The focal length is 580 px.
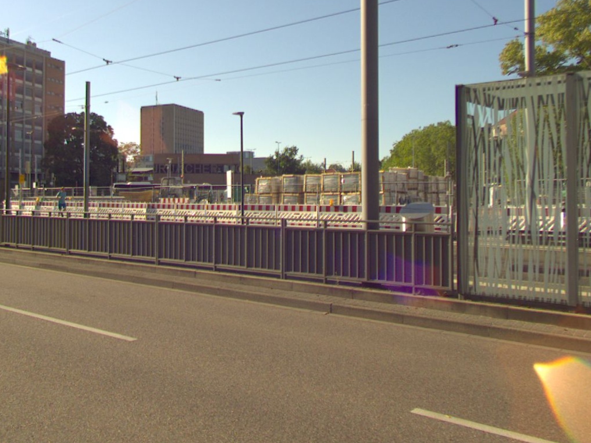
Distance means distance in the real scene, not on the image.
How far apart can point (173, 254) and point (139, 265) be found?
79 centimetres

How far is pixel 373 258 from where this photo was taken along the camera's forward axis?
8533 millimetres

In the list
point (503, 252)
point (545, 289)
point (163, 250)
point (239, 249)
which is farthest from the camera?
point (163, 250)

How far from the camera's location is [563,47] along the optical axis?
5437 centimetres

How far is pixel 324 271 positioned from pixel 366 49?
3.23 m

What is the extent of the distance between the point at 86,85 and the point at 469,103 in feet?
79.8

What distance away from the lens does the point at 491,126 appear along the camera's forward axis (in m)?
7.63

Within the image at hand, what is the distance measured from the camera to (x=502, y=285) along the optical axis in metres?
7.75

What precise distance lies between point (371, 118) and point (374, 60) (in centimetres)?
81

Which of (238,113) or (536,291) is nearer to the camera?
(536,291)

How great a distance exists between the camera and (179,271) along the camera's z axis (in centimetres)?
1023

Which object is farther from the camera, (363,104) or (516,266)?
(363,104)

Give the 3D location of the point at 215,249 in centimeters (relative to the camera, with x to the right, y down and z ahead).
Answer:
(-138, 47, 998)

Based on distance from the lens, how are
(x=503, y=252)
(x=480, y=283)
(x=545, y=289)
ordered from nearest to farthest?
(x=503, y=252), (x=545, y=289), (x=480, y=283)

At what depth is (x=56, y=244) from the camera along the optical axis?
12478 millimetres

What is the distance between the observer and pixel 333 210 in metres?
24.7

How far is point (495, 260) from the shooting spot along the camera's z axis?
7.66 meters

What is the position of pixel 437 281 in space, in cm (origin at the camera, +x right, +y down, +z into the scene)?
(180, 74, 806)

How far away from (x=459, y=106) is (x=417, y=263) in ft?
6.75

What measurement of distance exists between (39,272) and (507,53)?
181 ft

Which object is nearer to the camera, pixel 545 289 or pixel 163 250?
pixel 545 289

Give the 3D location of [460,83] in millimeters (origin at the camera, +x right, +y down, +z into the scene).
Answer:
(2081, -1733, 7801)

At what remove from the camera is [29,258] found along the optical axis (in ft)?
41.3
